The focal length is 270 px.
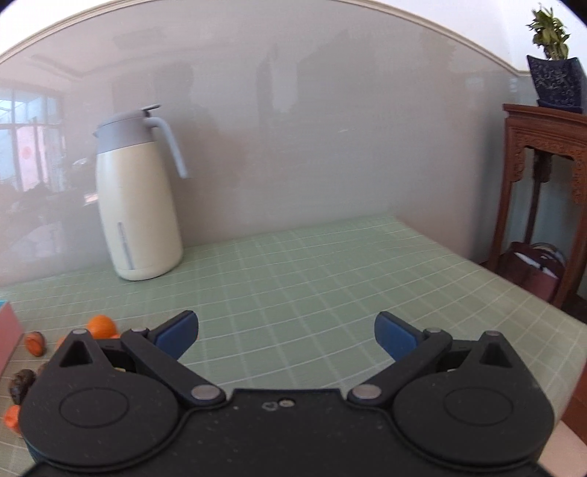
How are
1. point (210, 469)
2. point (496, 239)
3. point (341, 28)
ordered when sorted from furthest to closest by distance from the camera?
point (496, 239) > point (341, 28) > point (210, 469)

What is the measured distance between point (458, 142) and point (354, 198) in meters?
0.410

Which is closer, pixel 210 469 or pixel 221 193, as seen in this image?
pixel 210 469

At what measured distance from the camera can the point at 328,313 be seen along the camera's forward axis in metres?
0.305

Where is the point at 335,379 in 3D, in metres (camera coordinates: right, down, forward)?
(0.041, 0.113, 0.218)

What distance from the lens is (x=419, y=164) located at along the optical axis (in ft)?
2.059

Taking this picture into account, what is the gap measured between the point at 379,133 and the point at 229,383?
1.911 feet

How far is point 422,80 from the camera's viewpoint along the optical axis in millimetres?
546

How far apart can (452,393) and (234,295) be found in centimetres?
31.9

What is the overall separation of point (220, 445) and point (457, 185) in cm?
87.2

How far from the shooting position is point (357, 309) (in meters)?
0.306

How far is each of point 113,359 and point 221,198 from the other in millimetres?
465

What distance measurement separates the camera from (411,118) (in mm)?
576

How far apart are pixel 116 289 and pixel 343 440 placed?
436 mm

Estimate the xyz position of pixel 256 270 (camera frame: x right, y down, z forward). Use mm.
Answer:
(-48, 31, 408)

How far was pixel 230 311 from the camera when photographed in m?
0.320

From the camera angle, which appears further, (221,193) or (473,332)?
(221,193)

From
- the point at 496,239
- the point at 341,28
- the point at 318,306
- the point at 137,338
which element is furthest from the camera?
the point at 496,239

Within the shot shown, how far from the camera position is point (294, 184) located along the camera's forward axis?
548mm

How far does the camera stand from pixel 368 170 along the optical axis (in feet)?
1.930

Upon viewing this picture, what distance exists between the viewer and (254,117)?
18.76 inches

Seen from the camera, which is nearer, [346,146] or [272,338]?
[272,338]

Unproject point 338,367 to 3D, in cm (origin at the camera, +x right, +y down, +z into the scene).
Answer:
(4.6, 10.7, 23.0)
